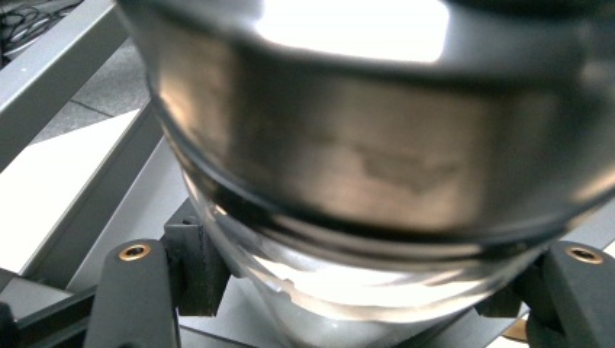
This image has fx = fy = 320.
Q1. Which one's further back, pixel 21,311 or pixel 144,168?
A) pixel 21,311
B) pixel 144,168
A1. B

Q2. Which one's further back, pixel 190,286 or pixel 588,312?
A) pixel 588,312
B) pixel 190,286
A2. B

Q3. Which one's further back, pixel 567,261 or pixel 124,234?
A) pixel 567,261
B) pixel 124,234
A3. B

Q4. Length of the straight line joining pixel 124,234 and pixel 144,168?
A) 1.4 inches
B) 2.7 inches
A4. A

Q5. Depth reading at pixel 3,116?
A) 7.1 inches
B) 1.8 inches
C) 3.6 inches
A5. C

